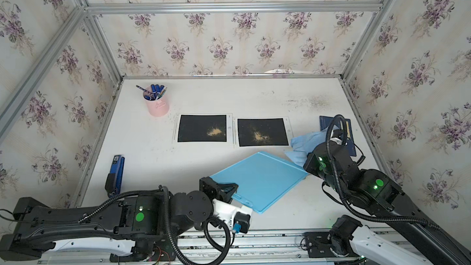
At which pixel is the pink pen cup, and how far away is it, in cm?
(159, 107), 101.9 cm
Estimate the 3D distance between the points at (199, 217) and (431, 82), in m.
0.854
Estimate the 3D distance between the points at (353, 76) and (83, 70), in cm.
126.8
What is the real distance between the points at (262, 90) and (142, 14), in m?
0.648
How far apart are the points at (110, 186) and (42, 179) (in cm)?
20.3
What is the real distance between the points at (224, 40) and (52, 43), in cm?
66.9
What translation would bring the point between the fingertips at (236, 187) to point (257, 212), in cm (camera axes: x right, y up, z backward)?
4.3, -2.1, 9.5
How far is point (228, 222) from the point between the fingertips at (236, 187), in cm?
13.3
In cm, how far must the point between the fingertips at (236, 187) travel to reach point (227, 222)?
13.3
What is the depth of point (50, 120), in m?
0.798
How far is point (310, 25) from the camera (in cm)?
107.2
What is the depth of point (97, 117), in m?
1.090
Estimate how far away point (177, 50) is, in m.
1.164
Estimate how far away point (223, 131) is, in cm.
102.3
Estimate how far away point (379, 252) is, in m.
0.577
